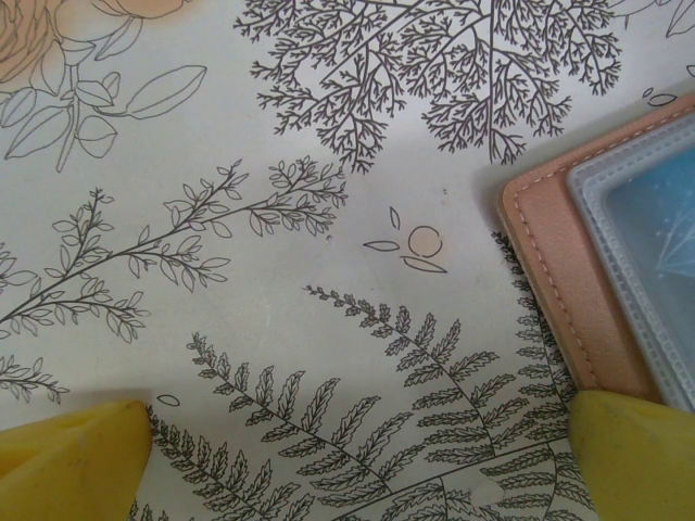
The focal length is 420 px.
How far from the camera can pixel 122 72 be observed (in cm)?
9.6

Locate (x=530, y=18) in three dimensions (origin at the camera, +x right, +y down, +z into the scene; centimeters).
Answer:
(4.0, -5.5, 9.4)

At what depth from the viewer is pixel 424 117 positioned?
9.5 cm

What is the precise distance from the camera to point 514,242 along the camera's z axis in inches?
3.56

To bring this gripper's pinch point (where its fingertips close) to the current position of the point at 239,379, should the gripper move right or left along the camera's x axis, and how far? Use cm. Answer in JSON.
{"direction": "left", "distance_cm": 2.7}

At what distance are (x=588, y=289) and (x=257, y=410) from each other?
0.08 m

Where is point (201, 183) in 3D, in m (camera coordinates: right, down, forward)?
(-0.034, -0.018, 0.096)

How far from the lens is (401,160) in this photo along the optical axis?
0.10m

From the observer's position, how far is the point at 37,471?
0.06 metres

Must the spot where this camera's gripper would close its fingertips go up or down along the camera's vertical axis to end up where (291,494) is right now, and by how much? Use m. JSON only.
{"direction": "down", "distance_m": 0.018}

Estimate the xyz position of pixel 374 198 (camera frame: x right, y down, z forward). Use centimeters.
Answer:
(0.5, -1.4, 9.5)

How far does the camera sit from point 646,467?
0.07 m

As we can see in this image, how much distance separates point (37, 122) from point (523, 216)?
0.11 metres

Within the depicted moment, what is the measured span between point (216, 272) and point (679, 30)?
117 mm

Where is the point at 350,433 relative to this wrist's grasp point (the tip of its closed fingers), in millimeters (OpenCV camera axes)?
(-2, 4, 1)

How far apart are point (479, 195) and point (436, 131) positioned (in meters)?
0.02

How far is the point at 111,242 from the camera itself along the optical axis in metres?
0.10

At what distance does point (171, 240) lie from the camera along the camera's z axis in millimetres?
96

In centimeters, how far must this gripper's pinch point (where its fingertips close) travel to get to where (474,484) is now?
3.0

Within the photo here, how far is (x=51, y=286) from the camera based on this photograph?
96mm

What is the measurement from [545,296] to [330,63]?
0.229 feet

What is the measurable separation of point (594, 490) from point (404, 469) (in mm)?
39
